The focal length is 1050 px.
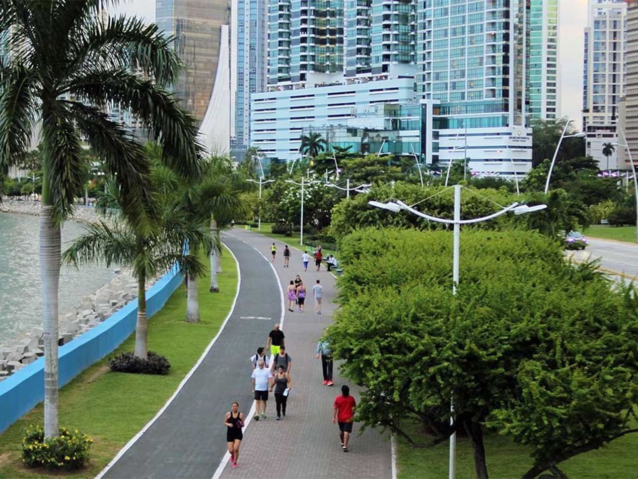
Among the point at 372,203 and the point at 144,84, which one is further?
the point at 372,203

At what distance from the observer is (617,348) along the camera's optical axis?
16312 millimetres

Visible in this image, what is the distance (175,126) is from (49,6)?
2910 millimetres

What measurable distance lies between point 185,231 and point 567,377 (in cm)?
1607

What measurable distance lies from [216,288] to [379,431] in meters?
25.7

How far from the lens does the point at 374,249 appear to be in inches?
1183

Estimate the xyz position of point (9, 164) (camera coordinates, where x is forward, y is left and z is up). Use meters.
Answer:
(16.98, 5.02, 1.22)

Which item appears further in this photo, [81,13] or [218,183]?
[218,183]

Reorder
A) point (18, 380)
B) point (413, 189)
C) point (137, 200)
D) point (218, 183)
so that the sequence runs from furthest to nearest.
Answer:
point (413, 189) > point (218, 183) > point (18, 380) > point (137, 200)

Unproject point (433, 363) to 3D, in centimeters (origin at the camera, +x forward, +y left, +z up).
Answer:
(1709, -187, -202)

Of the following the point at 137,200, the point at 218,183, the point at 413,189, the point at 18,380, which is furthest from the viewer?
the point at 413,189

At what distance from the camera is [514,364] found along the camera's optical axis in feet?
55.9

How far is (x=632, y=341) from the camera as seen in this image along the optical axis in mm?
16391

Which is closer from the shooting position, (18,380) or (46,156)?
(46,156)

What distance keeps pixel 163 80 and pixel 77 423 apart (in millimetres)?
7847

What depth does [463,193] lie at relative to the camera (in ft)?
167

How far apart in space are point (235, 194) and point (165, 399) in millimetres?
14438

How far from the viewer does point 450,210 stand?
47.0 metres

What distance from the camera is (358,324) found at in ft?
58.4

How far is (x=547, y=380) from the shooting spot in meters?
15.7

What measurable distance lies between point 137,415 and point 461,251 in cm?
1027

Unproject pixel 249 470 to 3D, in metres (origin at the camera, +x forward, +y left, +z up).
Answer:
(18.92, 1.26, -4.17)

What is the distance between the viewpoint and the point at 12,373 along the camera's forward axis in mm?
25688
